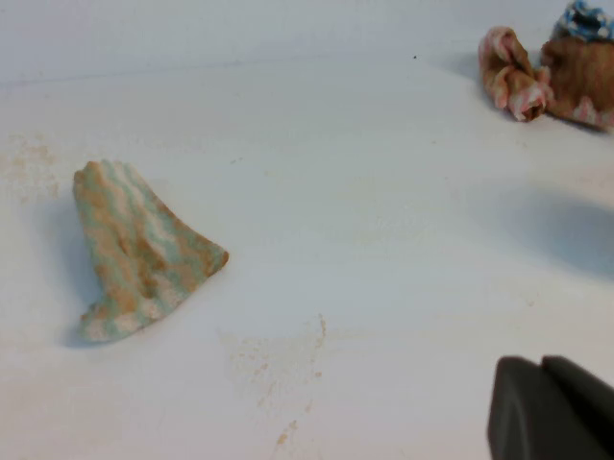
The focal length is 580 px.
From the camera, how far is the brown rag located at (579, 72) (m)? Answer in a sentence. The distance from the camera to the brown rag located at (579, 72) is 0.455 metres.
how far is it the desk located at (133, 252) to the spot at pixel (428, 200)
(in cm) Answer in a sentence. The 3D distance between the desk located at (133, 252) and the spot at pixel (428, 200) comes to 19.2 centimetres.
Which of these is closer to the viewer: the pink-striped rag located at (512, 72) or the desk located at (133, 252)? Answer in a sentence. Between the desk located at (133, 252) and the pink-striped rag located at (512, 72), the nearer to the camera turns out to be the desk.
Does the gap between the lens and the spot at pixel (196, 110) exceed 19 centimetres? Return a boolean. True
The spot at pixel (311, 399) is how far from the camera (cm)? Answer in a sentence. From where the picture was taken, the spot at pixel (311, 399) is about 28.0 centimetres away.
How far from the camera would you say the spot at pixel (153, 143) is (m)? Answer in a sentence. Relative to the camera, the spot at pixel (153, 143) sits at a depth of 0.430 metres.
